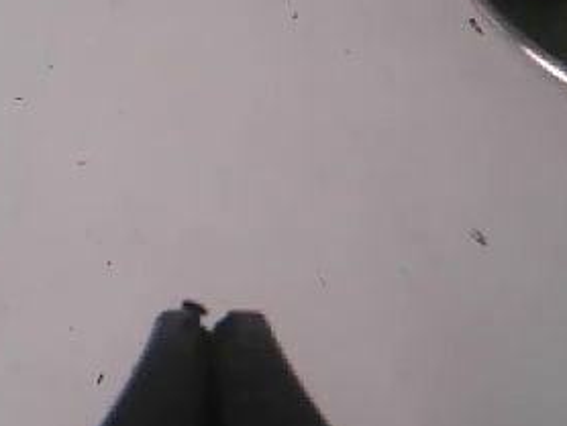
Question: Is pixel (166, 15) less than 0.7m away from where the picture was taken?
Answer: yes

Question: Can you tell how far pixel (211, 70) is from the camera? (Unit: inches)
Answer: approximately 11.7in

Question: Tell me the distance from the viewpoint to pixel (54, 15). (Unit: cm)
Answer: approximately 32.1cm

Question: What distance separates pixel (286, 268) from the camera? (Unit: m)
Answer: approximately 0.252m

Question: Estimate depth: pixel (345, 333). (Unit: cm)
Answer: approximately 23.9cm

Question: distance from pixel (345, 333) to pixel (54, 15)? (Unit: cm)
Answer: approximately 15.3cm

